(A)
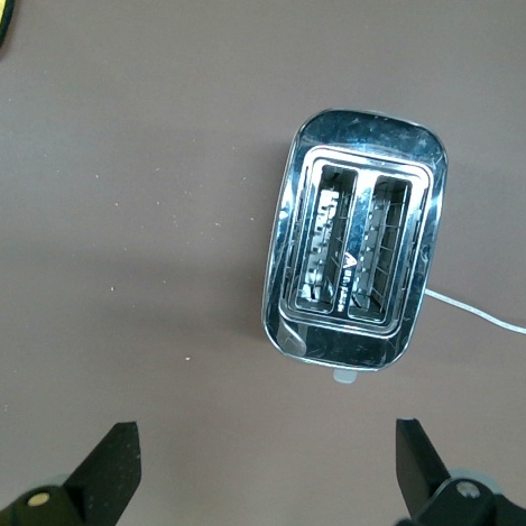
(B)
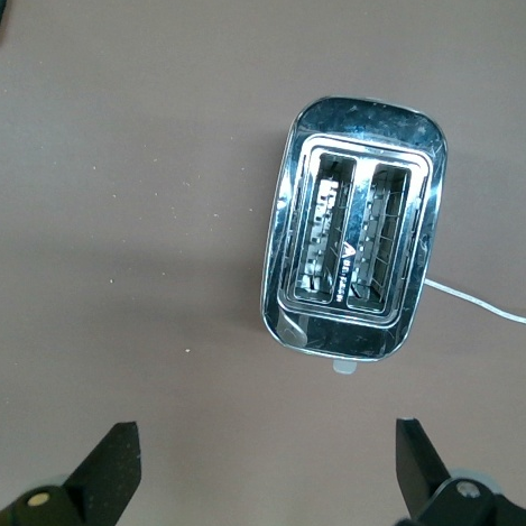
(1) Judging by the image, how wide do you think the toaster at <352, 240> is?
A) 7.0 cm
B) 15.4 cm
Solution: B) 15.4 cm
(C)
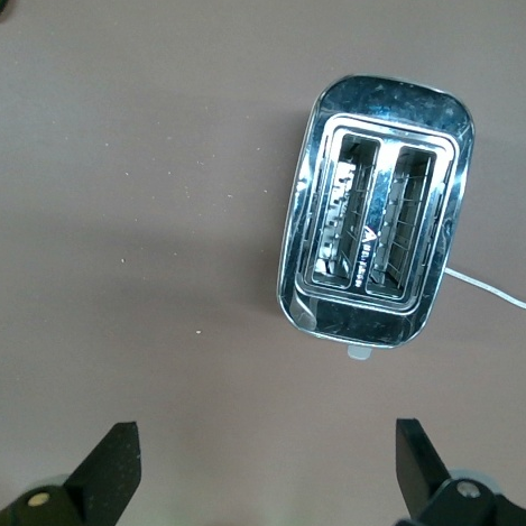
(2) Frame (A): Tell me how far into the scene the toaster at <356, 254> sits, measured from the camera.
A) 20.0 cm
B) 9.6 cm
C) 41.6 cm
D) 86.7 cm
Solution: C) 41.6 cm
